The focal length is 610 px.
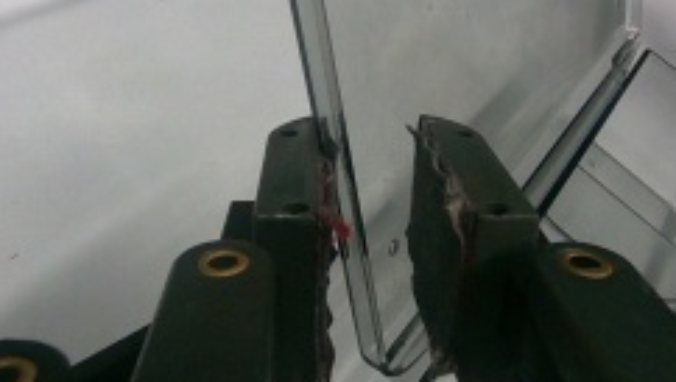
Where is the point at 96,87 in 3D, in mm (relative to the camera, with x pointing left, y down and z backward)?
(71, -30, -174)

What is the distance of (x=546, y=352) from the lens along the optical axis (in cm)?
6.9

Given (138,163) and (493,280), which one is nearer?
(493,280)

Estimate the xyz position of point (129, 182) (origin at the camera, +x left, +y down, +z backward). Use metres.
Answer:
(0.056, -0.002, -0.162)

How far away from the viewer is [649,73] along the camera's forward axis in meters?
0.223

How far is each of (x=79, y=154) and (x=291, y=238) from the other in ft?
0.352

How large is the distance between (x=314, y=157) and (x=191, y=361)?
41 mm

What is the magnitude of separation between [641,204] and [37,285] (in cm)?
21.0

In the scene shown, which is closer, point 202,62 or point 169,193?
point 169,193

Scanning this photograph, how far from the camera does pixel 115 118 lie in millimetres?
171

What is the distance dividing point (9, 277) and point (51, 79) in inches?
2.45

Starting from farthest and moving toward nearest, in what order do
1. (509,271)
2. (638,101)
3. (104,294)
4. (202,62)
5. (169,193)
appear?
1. (638,101)
2. (202,62)
3. (169,193)
4. (104,294)
5. (509,271)

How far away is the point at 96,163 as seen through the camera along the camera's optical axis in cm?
16.1

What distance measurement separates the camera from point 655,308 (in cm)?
6.6

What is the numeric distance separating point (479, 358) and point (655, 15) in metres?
0.350

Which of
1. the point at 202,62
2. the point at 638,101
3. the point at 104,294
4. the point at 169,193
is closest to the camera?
the point at 104,294

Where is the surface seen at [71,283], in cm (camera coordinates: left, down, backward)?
(6.3, 2.2, -14.1)

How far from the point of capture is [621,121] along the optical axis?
237mm

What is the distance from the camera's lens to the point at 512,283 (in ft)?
0.251

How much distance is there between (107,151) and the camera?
16.4cm

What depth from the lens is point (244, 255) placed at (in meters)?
0.072

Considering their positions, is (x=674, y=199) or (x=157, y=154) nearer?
(x=157, y=154)
